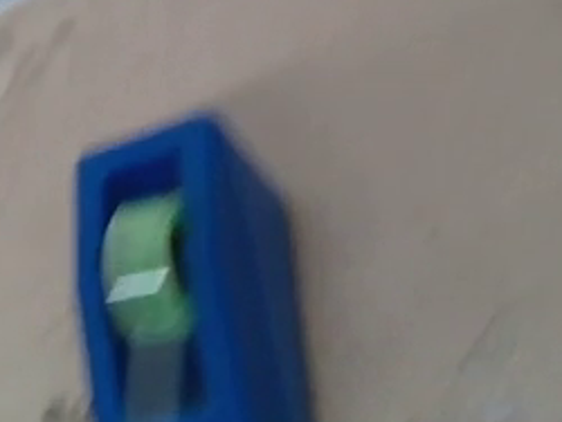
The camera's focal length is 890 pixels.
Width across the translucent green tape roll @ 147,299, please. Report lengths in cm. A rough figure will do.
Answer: 2 cm
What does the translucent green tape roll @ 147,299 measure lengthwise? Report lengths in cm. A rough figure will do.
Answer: 5 cm
